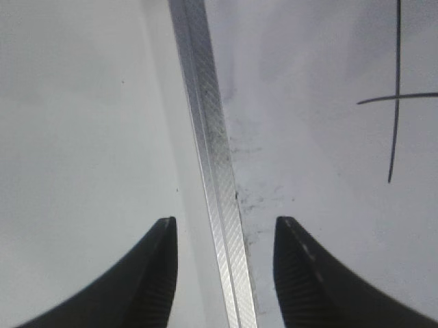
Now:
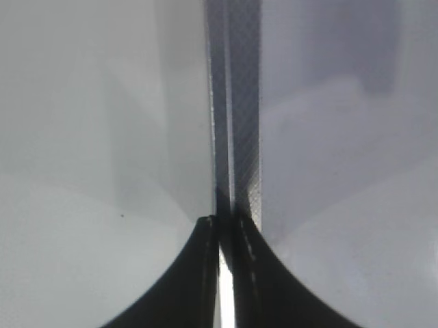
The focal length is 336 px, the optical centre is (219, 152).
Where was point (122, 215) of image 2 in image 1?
[125, 93]
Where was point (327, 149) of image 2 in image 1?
[265, 29]
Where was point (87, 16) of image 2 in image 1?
out of view
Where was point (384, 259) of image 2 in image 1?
[322, 115]
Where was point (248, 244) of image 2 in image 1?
on the gripper
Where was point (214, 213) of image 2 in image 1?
on the gripper
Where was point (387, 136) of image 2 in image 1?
[308, 14]
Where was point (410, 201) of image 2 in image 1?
[334, 66]
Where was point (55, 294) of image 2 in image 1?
[84, 158]
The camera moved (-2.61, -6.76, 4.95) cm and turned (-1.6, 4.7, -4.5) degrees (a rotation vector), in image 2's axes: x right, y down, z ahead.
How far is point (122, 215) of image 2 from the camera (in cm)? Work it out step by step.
Same point in image 1: (125, 93)
Lens distortion: small
With the camera's turn undone = (125, 93) rotated by (1.6, -4.7, 4.5) degrees = (99, 73)
Disparity in y = 73 − 215 = -142 px
Pixels from centre = 73 − 152 = -79 px
Depth = (focal length × move down − pixels from centre × move ahead) ÷ disparity = (336 × (-6.76) − (-79) × 4.95) ÷ (-142) = (-2271.36 − (-391.05)) ÷ (-142) = -1880.31 ÷ (-142) = 13.2 cm
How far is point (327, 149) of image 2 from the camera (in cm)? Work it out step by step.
Same point in image 1: (265, 29)
Lens distortion: small
With the camera's turn undone = (265, 29) rotated by (1.6, -4.7, 4.5) degrees = (247, 22)
Disparity in y = 22 − 149 = -127 px
Pixels from centre = 22 − 152 = -130 px
Depth = (focal length × move down − pixels from centre × move ahead) ÷ disparity = (336 × (-6.76) − (-130) × 4.95) ÷ (-127) = (-2271.36 − (-643.5)) ÷ (-127) = -1627.86 ÷ (-127) = 12.8 cm
